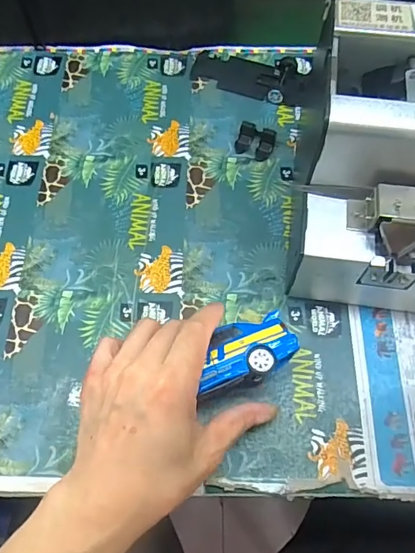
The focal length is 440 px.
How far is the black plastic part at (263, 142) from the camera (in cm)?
43.6
